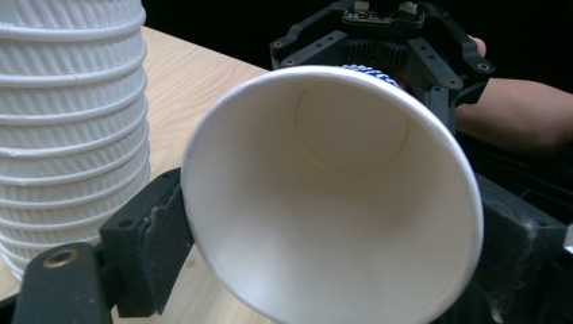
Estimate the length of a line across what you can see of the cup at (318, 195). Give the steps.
Actual span ≈ 7.1 cm
Edges: (184, 195), (479, 195)
Apparent span = 479 - 184 = 295 px
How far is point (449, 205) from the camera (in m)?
0.07
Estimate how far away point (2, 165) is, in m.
0.11
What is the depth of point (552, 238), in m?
0.06
